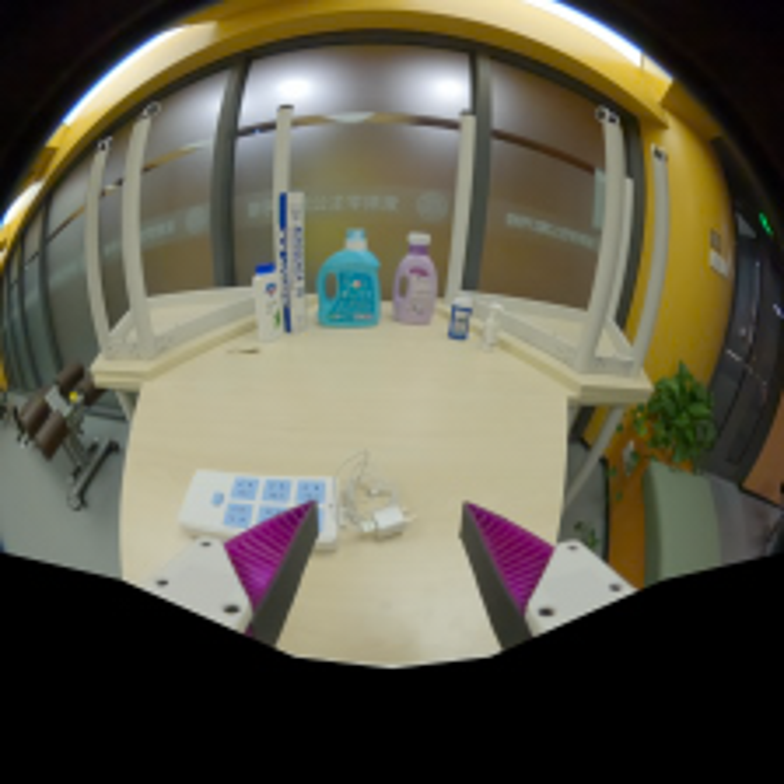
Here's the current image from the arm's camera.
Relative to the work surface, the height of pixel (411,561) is 0.0 centimeters.
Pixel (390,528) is 2.1 centimeters above the work surface.
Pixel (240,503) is 3.0 centimeters above the work surface.
